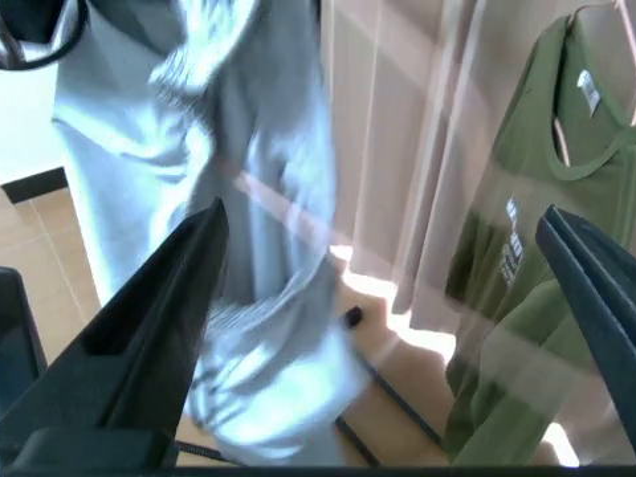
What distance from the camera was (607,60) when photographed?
49.5cm

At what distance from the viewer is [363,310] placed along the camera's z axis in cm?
122.4

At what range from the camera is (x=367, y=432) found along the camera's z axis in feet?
3.331

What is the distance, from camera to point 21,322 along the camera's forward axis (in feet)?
1.613

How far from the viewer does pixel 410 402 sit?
1.029 metres

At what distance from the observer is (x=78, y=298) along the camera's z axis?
1.503 metres

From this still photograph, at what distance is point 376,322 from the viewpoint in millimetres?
1191

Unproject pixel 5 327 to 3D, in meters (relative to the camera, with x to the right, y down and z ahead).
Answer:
(-0.329, 0.095, 0.483)

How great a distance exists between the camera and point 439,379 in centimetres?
106.5

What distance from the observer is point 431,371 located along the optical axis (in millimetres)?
1081
